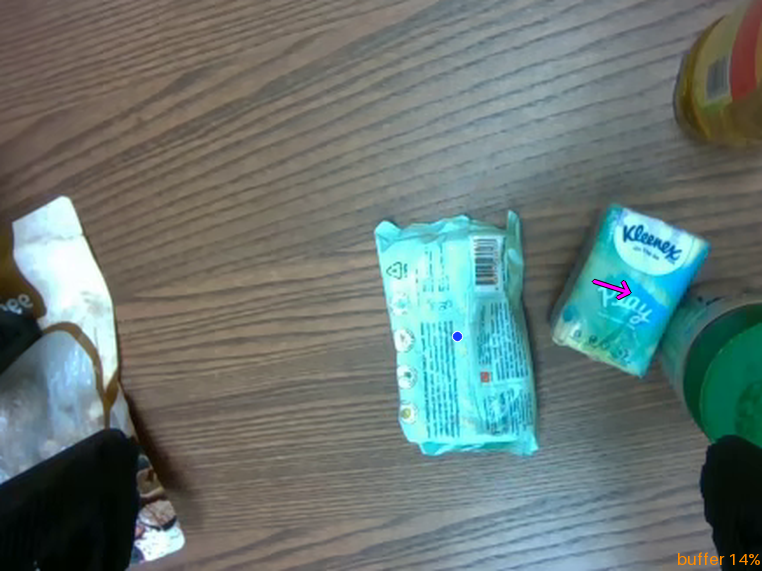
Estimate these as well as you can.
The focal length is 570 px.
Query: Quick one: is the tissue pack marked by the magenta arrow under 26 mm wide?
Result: no
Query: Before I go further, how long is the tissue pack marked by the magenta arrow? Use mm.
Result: 73 mm
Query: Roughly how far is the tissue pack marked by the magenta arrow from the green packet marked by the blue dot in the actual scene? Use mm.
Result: 87 mm
